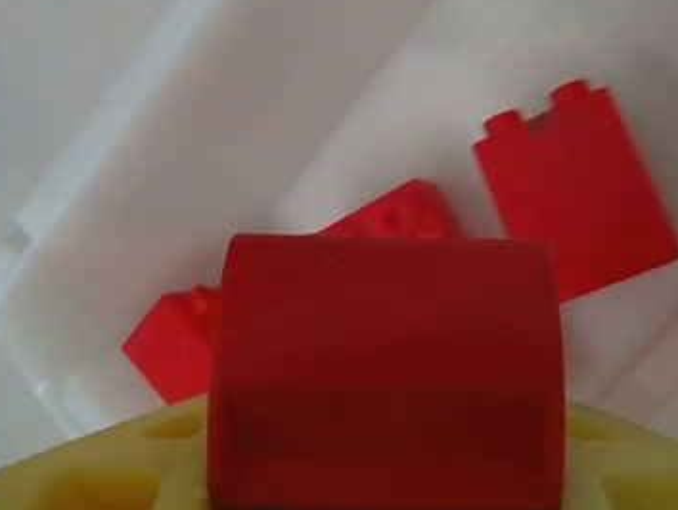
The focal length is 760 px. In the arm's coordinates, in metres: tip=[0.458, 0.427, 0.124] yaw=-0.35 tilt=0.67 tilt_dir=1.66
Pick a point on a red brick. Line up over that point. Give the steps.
Red brick: at (385, 372)
Where the gripper would land: (382, 430)
Error right in the image ≈ 0.010 m
Error up in the image ≈ 0.011 m
Image right, in the arm's axes = (cos(yaw), sin(yaw)) = (cos(-0.35), sin(-0.35)) = (0.939, -0.343)
Image up, in the arm's axes = (-sin(yaw), cos(yaw)) = (0.343, 0.939)
Move = error right * image right + error up * image up = 0.010 * (0.939, -0.343) + 0.011 * (0.343, 0.939) = (0.013, 0.007) m
Target = tip + move = (0.458, 0.427) + (0.013, 0.007) = (0.471, 0.434) m
Distance to move = sqrt(0.013^2 + 0.007^2) = 0.015 m
Lined up already (within 0.02 m)? 0.015 < 0.02, so yes
